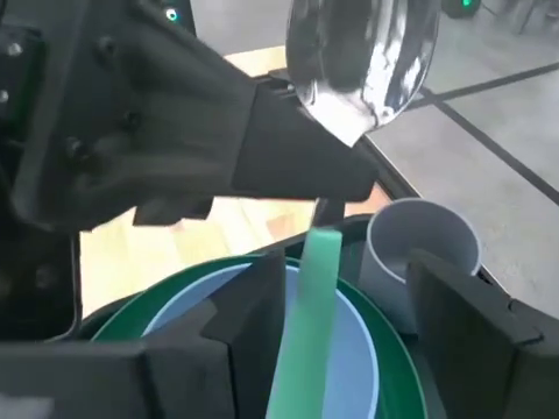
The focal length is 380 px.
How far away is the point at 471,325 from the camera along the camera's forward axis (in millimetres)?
69

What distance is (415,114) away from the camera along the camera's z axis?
6.501 ft

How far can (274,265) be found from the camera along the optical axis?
0.090 m

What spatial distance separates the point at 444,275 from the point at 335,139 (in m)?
0.051

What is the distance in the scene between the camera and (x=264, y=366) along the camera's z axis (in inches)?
3.15

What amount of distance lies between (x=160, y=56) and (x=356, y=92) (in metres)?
0.055

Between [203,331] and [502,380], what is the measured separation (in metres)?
0.050

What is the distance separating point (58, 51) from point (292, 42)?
0.192 ft

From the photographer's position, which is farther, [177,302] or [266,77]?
[266,77]

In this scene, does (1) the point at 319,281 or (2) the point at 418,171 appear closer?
(1) the point at 319,281

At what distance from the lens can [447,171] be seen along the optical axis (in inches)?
65.60

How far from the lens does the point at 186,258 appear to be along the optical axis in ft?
1.270

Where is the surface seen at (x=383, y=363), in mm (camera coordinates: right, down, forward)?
(79, 117, 281)

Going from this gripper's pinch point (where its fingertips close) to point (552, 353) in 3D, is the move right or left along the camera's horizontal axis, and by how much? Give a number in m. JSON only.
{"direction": "right", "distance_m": 0.019}

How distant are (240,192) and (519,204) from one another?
1.743 m

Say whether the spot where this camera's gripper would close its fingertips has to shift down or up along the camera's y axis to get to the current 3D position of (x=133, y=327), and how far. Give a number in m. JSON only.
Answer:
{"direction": "down", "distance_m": 0.075}

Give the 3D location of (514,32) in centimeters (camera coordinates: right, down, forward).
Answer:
(176.4, -133.9, 267.7)

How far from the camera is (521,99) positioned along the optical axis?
80.98 inches

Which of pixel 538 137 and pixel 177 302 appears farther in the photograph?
pixel 538 137

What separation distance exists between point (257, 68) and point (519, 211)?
138.5 centimetres

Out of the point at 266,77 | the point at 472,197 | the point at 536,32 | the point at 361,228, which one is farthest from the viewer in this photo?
the point at 536,32

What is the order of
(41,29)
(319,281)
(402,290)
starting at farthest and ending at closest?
1. (402,290)
2. (319,281)
3. (41,29)

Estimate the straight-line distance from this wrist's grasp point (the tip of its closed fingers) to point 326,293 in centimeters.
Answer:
1.6

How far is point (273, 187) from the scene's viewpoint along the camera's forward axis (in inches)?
4.51

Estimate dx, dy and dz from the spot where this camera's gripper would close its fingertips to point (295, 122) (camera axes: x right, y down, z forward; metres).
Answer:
(-0.016, -0.044, 0.003)

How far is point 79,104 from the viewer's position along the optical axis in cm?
9.3

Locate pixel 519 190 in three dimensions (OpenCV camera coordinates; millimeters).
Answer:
(1061, -85, 1575)
